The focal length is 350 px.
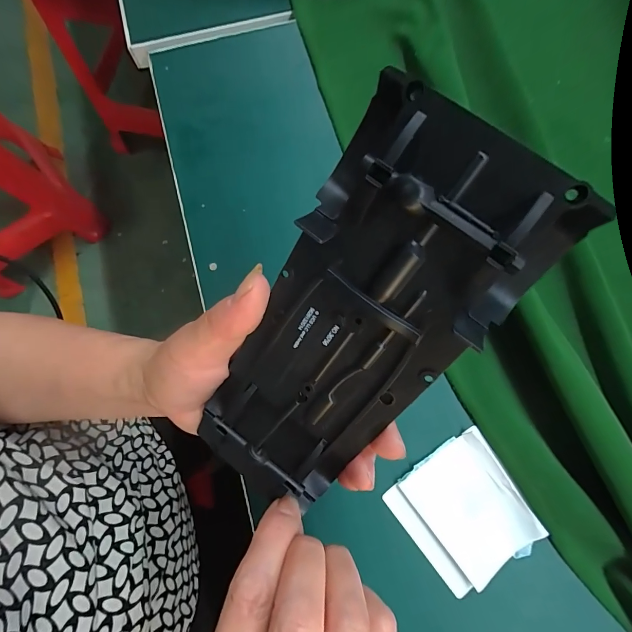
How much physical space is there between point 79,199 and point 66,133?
1.434 ft

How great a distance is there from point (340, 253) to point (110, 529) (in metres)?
0.273

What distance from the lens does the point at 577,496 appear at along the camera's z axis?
204 millimetres

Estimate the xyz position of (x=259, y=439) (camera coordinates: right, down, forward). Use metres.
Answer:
(-0.026, 0.056, 0.159)

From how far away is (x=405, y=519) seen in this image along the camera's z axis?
21.0 centimetres

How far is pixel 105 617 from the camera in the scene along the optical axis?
8.90 inches

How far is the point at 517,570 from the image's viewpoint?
20.3 cm

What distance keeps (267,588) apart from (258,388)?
0.251ft

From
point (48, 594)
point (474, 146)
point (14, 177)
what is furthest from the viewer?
point (14, 177)

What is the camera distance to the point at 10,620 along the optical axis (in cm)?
16.5

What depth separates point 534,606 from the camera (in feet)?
0.654

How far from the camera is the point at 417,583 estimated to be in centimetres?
20.8

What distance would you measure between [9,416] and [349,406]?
0.237 meters

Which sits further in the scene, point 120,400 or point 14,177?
point 14,177

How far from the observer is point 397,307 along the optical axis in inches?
4.68

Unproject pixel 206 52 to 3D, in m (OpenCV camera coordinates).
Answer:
(-0.089, -0.214, 0.283)

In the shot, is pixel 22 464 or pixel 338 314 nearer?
pixel 338 314

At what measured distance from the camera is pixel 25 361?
8.57 inches

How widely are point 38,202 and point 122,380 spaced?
0.950 metres

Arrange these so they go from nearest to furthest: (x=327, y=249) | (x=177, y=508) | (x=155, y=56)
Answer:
1. (x=327, y=249)
2. (x=155, y=56)
3. (x=177, y=508)

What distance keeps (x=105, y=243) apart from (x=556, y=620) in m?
1.201

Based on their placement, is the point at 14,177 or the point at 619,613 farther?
the point at 14,177

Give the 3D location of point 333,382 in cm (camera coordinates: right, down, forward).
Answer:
(0.7, 2.7, 14.0)
